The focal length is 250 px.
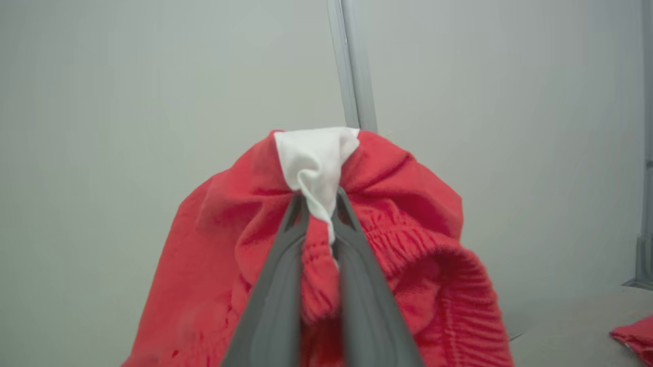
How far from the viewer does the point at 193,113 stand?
0.464 meters

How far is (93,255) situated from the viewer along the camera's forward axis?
1.429 feet

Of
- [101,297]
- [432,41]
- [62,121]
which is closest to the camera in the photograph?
[62,121]

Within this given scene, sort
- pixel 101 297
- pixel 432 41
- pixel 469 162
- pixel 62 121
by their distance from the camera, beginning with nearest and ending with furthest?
1. pixel 62 121
2. pixel 101 297
3. pixel 432 41
4. pixel 469 162

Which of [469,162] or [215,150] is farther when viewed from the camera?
[469,162]

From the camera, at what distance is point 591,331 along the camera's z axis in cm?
40.7

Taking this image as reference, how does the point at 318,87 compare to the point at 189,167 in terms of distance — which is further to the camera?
the point at 318,87

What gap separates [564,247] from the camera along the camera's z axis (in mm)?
725

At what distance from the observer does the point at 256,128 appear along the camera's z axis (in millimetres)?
489

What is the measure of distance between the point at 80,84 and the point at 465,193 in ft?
2.644

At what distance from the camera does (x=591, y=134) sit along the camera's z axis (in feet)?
2.303

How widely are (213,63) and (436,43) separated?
0.484 meters

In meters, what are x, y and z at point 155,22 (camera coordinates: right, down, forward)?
(-0.292, -0.266, 0.414)

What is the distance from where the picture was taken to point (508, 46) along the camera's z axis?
60.2 cm

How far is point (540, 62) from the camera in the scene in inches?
24.79

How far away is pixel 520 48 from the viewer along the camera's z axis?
24.05 inches

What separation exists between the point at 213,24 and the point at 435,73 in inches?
18.86

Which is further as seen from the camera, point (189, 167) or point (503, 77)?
point (503, 77)

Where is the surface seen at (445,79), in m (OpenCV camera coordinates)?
(0.278, -0.227, 0.573)

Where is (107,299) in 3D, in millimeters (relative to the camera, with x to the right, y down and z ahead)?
(-409, 231, 448)

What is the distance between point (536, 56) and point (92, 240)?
1.081 m

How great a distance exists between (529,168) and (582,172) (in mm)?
224

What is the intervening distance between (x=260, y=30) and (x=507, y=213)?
0.746m
